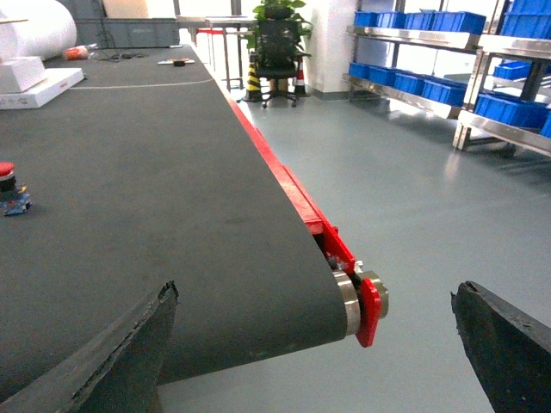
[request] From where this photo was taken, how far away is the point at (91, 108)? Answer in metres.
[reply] About 1.132 m
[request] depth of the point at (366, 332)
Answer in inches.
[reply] About 17.4 in
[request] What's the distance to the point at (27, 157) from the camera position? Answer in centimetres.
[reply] About 77.8 cm
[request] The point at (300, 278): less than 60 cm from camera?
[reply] Yes
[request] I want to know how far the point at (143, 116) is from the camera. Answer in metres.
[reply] About 1.059 m
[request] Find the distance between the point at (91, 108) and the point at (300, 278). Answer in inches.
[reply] About 41.0 in
